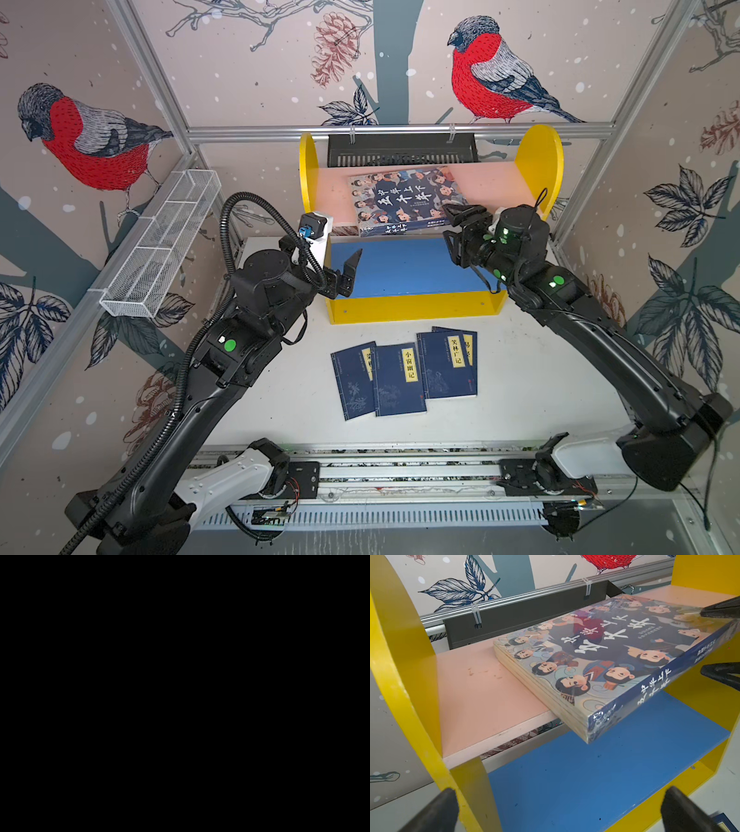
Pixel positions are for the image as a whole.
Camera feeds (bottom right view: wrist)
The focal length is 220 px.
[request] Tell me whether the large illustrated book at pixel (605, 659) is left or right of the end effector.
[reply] Right.
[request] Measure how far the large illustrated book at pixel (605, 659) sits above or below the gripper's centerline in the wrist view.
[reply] Up by 1.0 centimeters.
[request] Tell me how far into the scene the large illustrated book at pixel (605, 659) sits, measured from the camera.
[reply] 19.6 centimeters.
